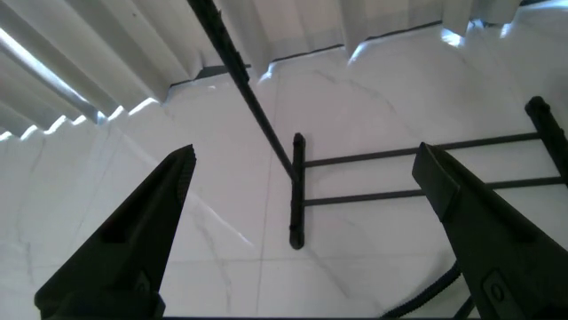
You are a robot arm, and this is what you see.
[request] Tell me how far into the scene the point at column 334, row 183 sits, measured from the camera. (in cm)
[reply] 89.0 cm
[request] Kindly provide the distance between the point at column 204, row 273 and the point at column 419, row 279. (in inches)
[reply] 22.8 in
